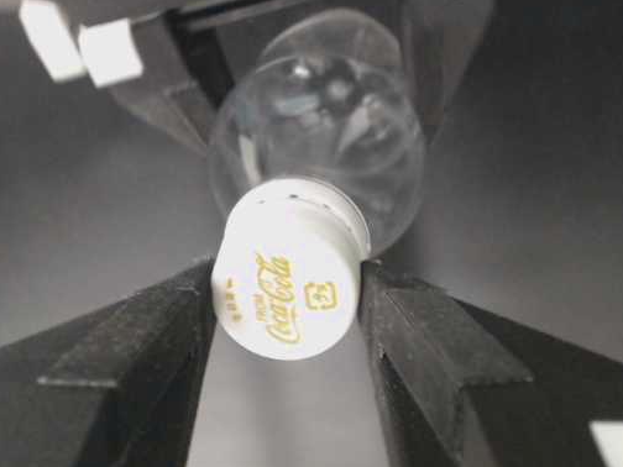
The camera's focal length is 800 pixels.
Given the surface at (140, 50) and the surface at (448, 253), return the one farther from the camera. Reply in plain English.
Farther: the surface at (448, 253)
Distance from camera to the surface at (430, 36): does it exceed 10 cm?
yes
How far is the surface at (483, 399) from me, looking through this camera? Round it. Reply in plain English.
The surface at (483, 399) sits about 9 cm away.
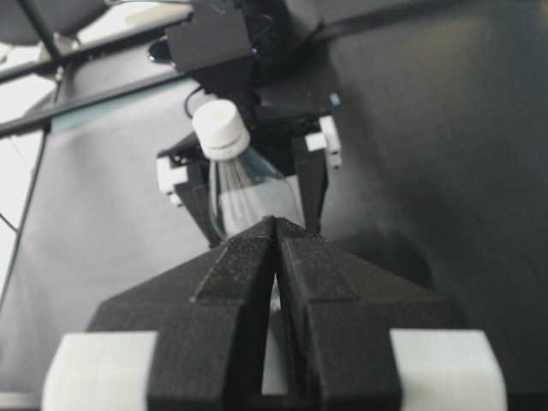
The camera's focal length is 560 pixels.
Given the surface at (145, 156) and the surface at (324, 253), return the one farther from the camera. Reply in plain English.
Farther: the surface at (145, 156)
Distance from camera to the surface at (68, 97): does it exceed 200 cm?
no
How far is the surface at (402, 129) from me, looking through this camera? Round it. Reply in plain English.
The surface at (402, 129) sits about 61 cm away.
